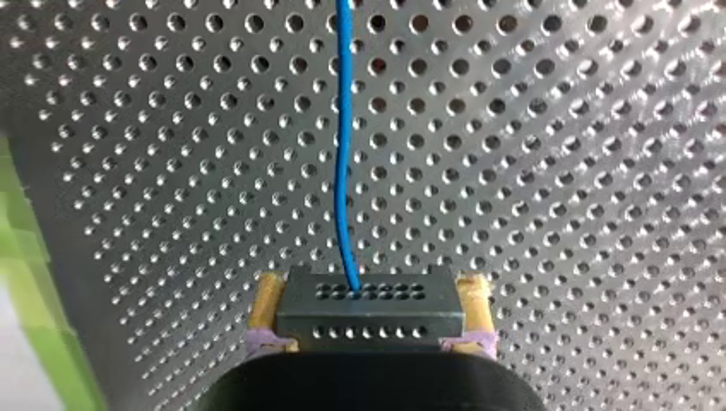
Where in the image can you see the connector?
[368, 322]

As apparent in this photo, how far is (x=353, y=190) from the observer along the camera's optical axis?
0.298 metres

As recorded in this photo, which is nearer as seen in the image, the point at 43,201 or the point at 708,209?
the point at 708,209

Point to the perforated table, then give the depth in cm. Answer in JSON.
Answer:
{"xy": [555, 129], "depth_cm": 26.7}

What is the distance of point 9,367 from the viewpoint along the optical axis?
0.434 metres

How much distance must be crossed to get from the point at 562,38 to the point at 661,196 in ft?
0.349

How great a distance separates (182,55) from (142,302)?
191 mm

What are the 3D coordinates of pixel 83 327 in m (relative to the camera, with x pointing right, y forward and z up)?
(-0.214, 0.394, -0.082)

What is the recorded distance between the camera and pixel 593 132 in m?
0.264

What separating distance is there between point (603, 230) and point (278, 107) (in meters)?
0.195

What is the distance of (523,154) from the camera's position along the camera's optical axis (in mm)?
274

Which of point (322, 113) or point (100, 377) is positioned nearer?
point (322, 113)

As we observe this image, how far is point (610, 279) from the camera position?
0.314 metres

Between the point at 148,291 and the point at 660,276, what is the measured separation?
334 mm

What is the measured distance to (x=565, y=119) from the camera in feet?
0.857

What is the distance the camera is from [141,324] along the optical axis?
1.260 ft

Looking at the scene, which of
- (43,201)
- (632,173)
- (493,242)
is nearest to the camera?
(632,173)

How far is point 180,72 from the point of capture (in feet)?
0.890

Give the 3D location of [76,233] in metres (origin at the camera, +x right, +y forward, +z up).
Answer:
(-0.191, 0.342, -0.009)
